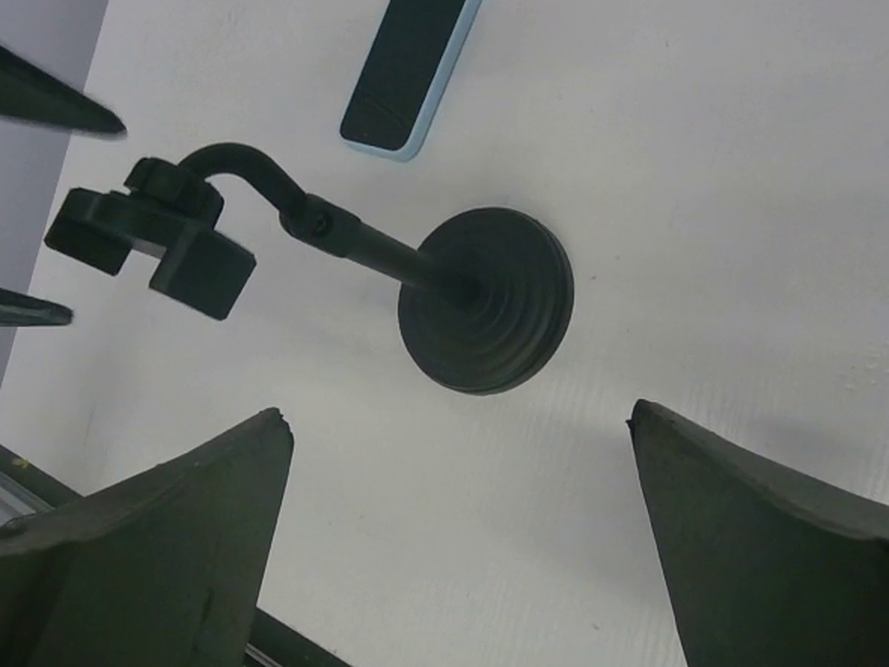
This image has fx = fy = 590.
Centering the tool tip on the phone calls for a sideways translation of three centimetres left.
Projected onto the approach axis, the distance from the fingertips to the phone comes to thirty-three centimetres.
